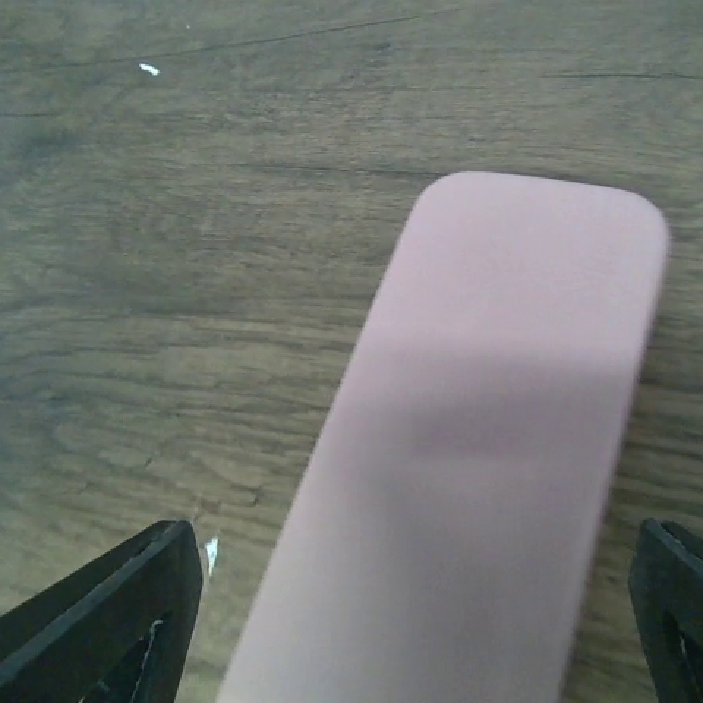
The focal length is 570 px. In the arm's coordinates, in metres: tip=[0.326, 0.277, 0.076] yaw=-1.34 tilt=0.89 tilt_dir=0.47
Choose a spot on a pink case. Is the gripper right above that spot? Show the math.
Pink case: pixel (426, 574)
Spot straight below the gripper: (458, 569)
Gap right in the image ≈ -0.008 m
Gap up in the image ≈ -0.001 m
Image right, in the arm's axes = (cos(yaw), sin(yaw)) = (cos(-1.34), sin(-1.34)) = (0.229, -0.973)
Image up, in the arm's axes = (-sin(yaw), cos(yaw)) = (0.973, 0.229)
Move = gap right × image right + gap up × image up = -0.008 × (0.229, -0.973) + (-0.001) × (0.973, 0.229) = (-0.003, 0.008) m
New position = tip + move = (0.326, 0.277) + (-0.003, 0.008) = (0.323, 0.285) m
Length of the move = √((-0.003)² + 0.008²) = 0.009 m
Lined up (within 0.02 m)? 0.009 < 0.02, so yes
